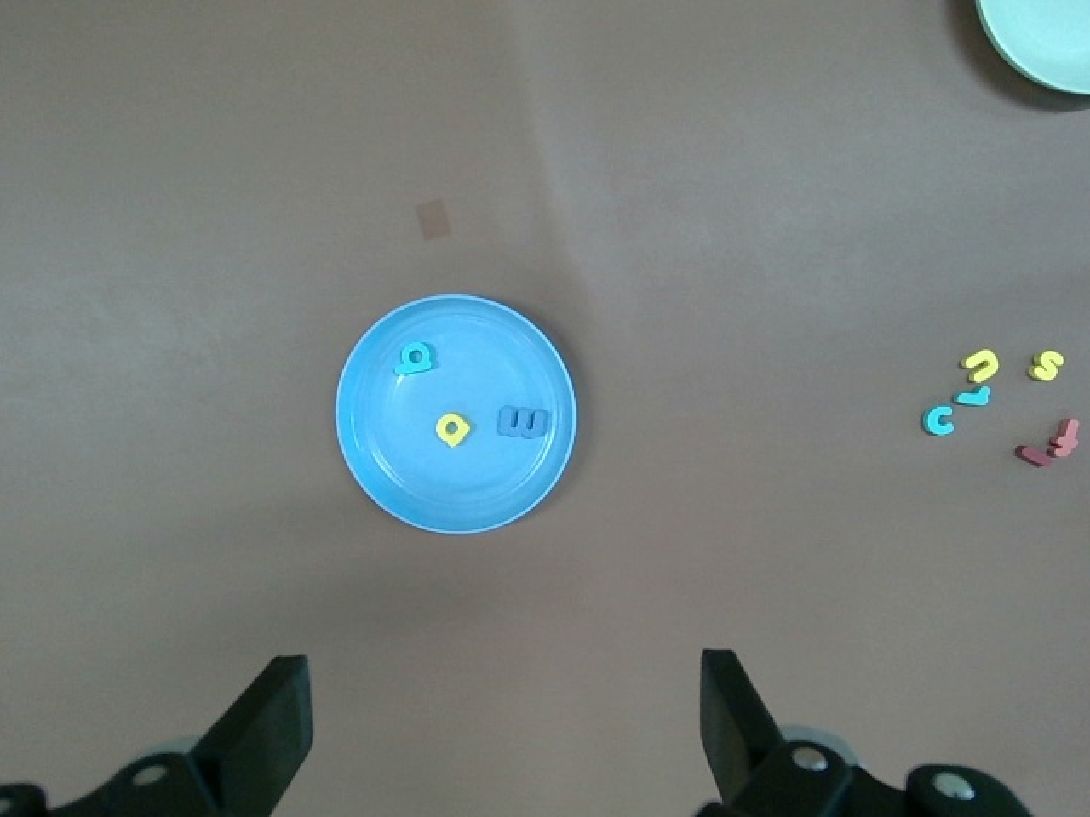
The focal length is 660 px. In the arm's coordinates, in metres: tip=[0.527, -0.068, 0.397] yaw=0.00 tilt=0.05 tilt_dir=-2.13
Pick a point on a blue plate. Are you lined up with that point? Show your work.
Blue plate: pixel (464, 356)
Spot straight below the gripper: (551, 428)
Offset right in the picture ≈ -0.072 m
Offset up in the picture ≈ 0.062 m
Picture right, in the arm's axes = (cos(yaw), sin(yaw)) = (cos(0.00), sin(0.00)) = (1.000, 0.000)
Picture up, in the arm's axes = (-sin(yaw), cos(yaw)) = (0.000, 1.000)
Move = offset right × picture right + offset up × picture up = -0.072 × (1.000, 0.000) + 0.062 × (0.000, 1.000) = (-0.072, 0.062) m
Target = tip + move = (0.527, -0.068) + (-0.072, 0.062) = (0.455, -0.006) m
Length of the move = √((-0.072)² + 0.062²) = 0.095 m
Lined up (within 0.02 m)? 0.095 ≥ 0.02, so no
